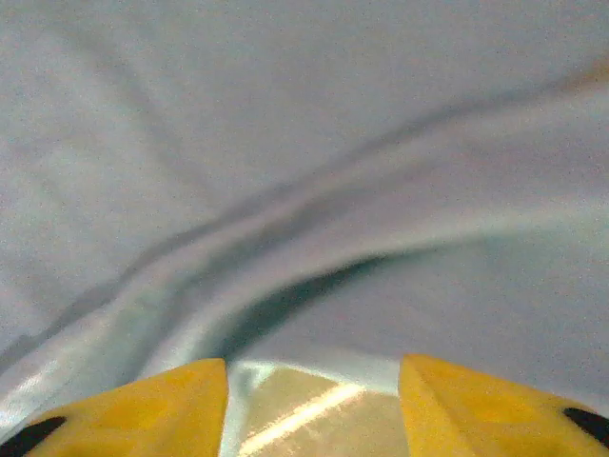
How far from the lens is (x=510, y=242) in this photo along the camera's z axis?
0.197m

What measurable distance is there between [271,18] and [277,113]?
0.164 ft

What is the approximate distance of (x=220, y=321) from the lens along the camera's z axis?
0.219m

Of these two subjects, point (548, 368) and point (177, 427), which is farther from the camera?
point (548, 368)

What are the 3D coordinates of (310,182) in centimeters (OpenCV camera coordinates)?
(0.2, -2.6, 20.5)

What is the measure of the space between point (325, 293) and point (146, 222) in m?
0.114

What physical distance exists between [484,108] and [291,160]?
0.343 ft

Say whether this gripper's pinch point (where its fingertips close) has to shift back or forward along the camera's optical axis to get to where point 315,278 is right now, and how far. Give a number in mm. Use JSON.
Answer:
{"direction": "forward", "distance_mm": 117}

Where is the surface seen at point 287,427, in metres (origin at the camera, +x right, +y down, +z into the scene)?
(-0.012, 0.121, 0.225)

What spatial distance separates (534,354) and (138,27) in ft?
0.941

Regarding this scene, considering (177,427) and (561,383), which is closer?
(177,427)

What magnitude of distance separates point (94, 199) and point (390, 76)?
7.29 inches

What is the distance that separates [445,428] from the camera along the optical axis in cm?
6.4

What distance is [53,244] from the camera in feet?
0.751

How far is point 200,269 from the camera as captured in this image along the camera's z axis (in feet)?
0.715

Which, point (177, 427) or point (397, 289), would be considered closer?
point (177, 427)

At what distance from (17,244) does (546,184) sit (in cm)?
31.3

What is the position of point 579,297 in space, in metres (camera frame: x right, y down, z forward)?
(0.147, 0.037, 0.197)

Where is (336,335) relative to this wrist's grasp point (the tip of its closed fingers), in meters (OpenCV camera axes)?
(0.015, 0.024, 0.119)

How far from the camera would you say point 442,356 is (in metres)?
0.209

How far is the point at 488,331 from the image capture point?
205 mm

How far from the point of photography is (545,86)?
0.186 meters

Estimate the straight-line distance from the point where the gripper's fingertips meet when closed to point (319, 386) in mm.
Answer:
139

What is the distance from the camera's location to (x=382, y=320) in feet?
0.686

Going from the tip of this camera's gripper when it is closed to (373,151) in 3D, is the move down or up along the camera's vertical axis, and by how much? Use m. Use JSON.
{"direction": "up", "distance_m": 0.078}
